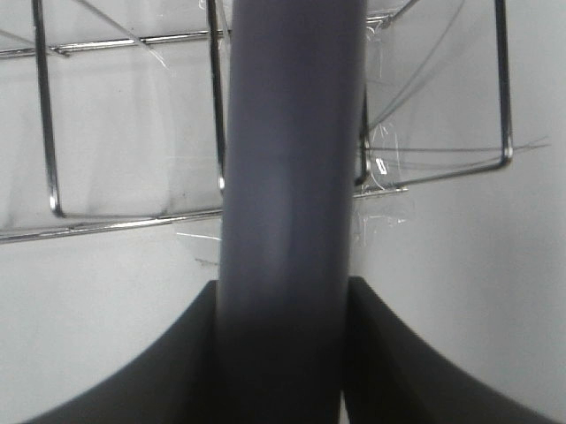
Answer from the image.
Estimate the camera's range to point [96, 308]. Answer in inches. around 8.7 in
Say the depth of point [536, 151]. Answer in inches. around 8.8 in
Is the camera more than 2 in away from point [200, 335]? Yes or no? yes
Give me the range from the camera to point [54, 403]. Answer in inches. around 8.7 in
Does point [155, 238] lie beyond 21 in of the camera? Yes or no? no
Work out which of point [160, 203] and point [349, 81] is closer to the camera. point [349, 81]
